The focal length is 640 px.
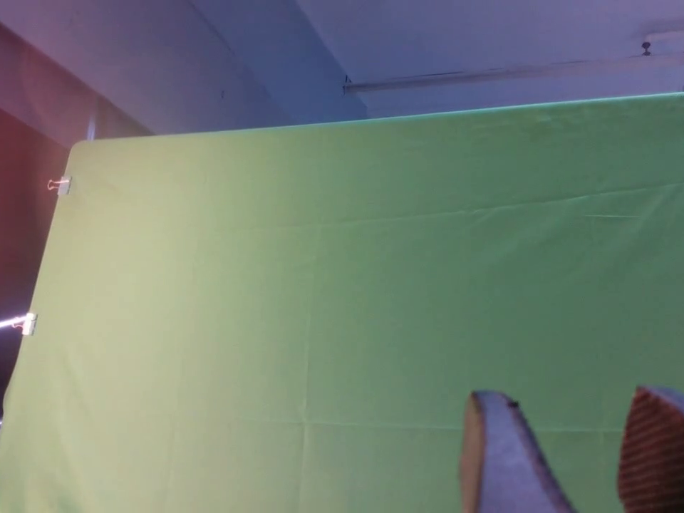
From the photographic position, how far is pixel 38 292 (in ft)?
3.114

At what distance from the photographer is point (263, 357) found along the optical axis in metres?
0.795

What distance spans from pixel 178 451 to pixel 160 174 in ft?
1.321

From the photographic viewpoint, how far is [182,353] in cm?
83.3

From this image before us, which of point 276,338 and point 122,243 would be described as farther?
point 122,243

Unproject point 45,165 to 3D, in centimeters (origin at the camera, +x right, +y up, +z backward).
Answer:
(-55.8, 17.1, -121.9)

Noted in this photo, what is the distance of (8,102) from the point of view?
1.191 metres

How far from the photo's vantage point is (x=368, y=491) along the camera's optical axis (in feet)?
2.286

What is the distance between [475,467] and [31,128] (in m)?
1.322

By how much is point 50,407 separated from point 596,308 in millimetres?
701

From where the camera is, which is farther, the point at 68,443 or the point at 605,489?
the point at 68,443

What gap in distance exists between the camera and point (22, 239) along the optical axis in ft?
3.714

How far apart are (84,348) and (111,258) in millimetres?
132

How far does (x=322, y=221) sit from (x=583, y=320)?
1.109 feet

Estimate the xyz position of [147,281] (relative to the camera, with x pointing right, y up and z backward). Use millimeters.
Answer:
(-270, -34, -893)

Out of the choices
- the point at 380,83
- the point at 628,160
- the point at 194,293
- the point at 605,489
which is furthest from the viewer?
the point at 380,83

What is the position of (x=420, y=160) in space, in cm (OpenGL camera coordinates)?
(9.9, 12.1, -82.1)

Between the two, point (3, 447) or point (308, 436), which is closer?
point (308, 436)

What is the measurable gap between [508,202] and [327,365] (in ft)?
0.942

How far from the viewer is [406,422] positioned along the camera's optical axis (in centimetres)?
71.0

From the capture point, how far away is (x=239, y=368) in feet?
2.625

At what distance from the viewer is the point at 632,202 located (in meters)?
0.719

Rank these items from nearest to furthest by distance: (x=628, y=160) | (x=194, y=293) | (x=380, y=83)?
(x=628, y=160) → (x=194, y=293) → (x=380, y=83)
